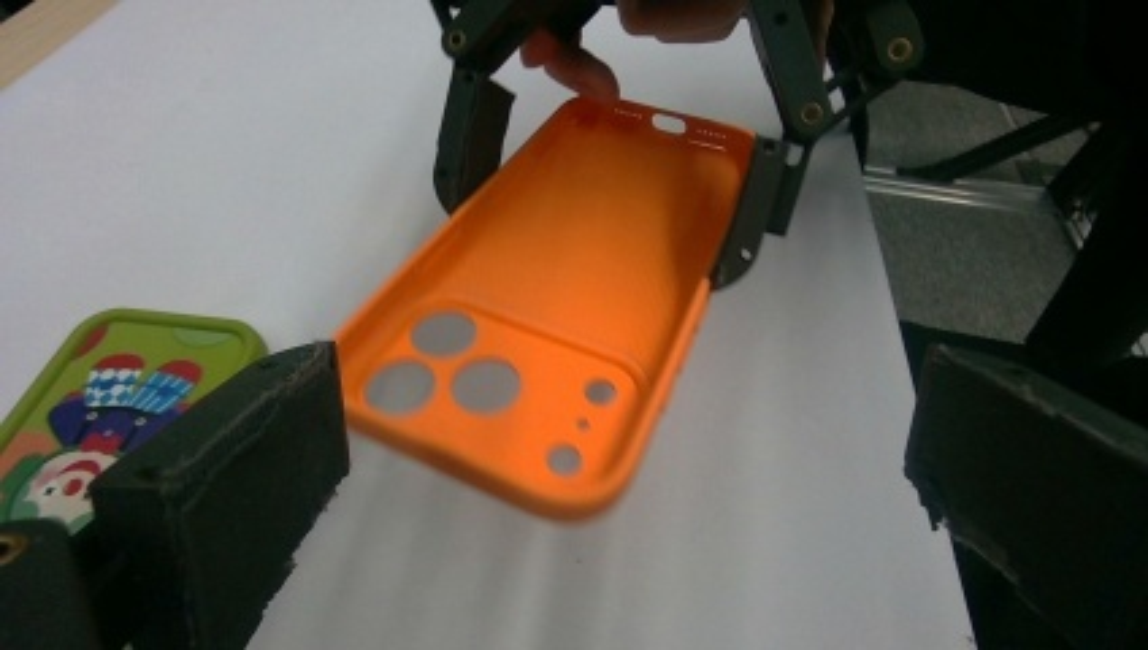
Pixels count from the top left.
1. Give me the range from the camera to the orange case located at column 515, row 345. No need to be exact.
Roughly 154 mm
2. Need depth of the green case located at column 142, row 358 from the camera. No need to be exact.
Roughly 227 mm
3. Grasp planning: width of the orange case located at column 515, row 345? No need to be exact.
Roughly 75 mm
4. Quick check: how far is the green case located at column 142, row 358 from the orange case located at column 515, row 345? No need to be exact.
Roughly 170 mm
